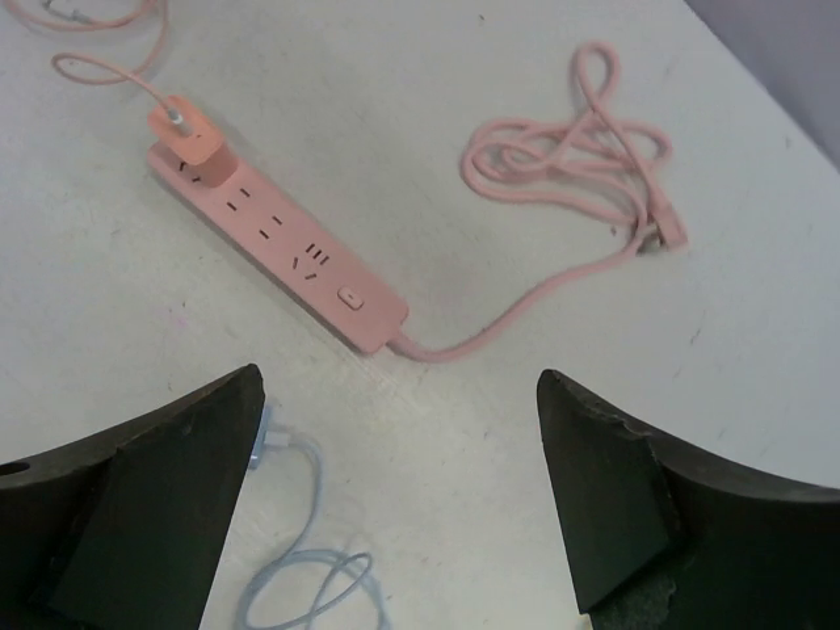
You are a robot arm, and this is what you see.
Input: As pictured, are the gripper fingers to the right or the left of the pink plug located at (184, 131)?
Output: right
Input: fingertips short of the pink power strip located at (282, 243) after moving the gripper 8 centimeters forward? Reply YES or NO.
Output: YES
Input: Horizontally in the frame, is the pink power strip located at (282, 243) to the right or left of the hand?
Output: left
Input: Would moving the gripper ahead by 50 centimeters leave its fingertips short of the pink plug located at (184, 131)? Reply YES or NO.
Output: NO
